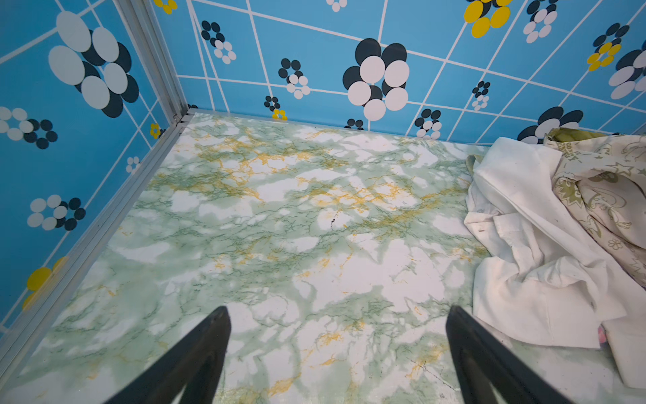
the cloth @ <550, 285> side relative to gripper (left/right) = right
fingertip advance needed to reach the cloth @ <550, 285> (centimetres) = 16.8
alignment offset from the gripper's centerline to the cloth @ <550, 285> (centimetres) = right by 31.5; down by 17.6
